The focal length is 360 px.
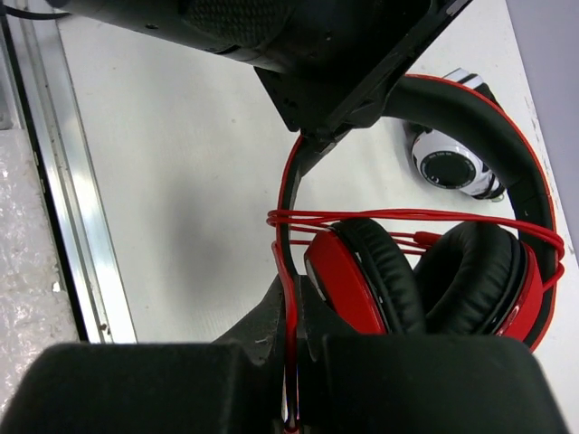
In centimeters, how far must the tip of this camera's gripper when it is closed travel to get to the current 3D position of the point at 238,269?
23.5

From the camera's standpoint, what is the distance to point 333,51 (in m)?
0.135

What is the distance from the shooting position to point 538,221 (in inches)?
8.16

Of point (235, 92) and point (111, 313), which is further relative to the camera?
point (235, 92)

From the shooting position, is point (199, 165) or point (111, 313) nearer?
point (111, 313)

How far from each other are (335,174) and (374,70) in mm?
293

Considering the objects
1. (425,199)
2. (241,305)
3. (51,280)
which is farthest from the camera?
(425,199)

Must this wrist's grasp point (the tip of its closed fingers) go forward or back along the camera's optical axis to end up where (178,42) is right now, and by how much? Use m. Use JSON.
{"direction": "back", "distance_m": 0.035}

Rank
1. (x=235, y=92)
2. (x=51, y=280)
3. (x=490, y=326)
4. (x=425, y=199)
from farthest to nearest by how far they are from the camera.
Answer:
(x=425, y=199)
(x=235, y=92)
(x=51, y=280)
(x=490, y=326)

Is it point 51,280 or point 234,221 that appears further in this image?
point 234,221

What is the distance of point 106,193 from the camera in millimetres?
334

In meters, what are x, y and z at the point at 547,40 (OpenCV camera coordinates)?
(0.419, -0.297, 0.581)

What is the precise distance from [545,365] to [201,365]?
2.263ft

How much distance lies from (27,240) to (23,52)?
0.173 metres

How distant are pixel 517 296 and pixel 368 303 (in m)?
0.070

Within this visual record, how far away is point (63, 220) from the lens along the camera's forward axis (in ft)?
1.043

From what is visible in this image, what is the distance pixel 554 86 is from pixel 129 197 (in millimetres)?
673

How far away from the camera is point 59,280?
308 millimetres

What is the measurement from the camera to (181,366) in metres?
0.033

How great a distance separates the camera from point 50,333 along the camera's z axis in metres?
0.299

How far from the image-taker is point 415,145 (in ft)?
1.482

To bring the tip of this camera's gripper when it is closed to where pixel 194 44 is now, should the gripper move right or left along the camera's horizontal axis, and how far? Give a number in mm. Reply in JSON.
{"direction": "left", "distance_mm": 30}

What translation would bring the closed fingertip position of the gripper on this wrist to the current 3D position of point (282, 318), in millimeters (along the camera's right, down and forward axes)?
(-1, 2, -57)

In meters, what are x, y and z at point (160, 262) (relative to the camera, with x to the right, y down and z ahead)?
(-0.130, 0.042, 0.345)

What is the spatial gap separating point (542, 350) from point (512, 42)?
519 mm

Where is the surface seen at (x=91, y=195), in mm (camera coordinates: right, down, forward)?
(-189, -22, 329)

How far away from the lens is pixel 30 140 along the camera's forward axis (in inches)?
12.50
